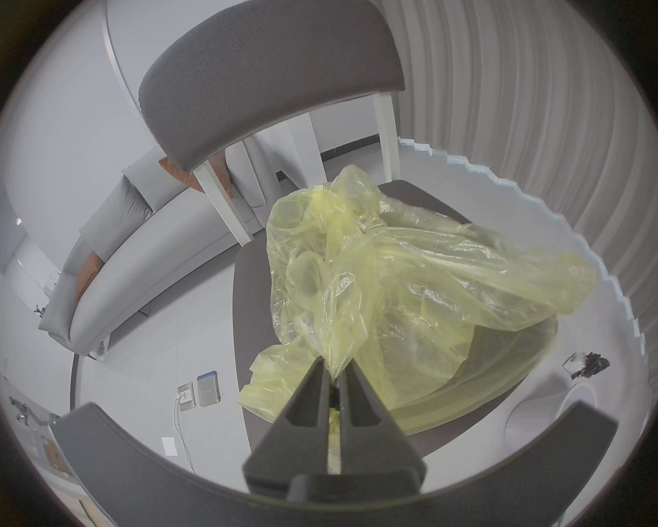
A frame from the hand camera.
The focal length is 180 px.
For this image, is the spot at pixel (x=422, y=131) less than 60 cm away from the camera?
Nope.
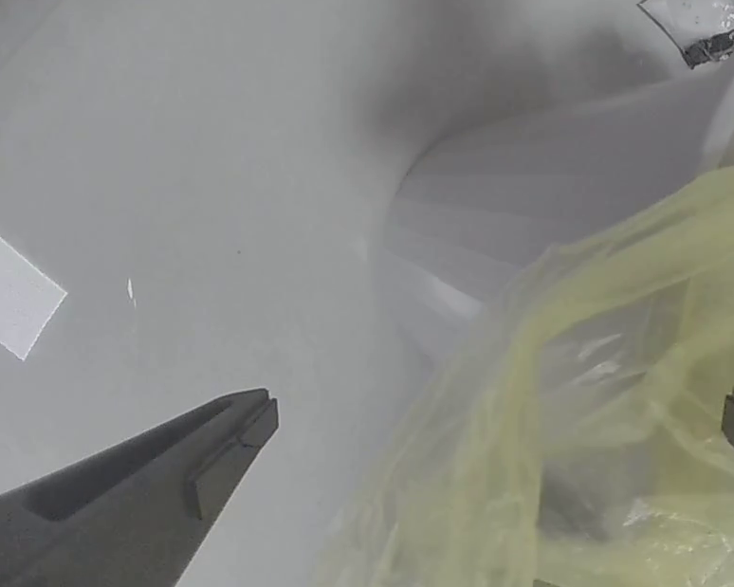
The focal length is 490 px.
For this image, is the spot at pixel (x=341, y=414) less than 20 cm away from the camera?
Nope.
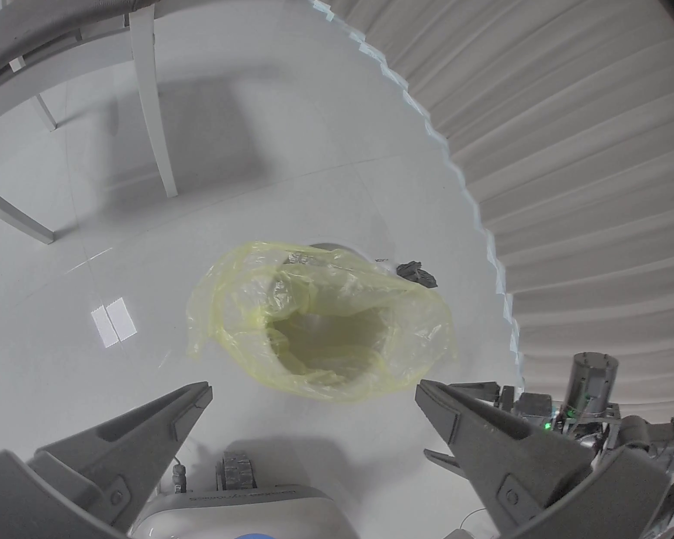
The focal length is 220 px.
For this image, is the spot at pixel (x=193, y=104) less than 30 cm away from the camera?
Nope.
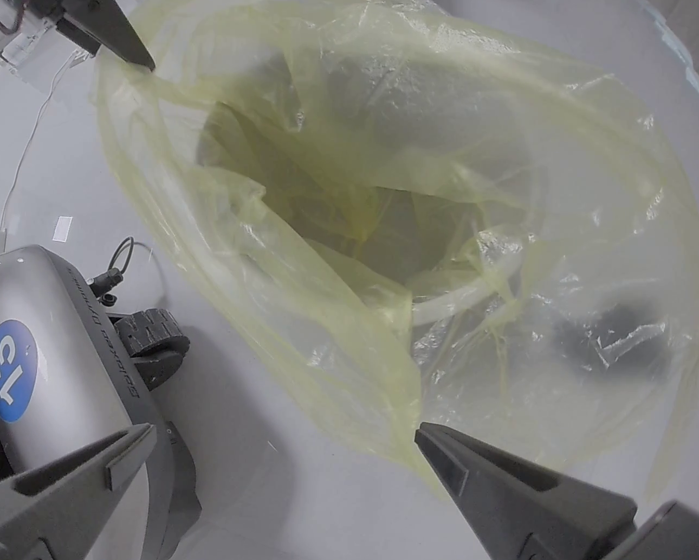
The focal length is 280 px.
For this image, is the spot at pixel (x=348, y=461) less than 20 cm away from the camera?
Nope.
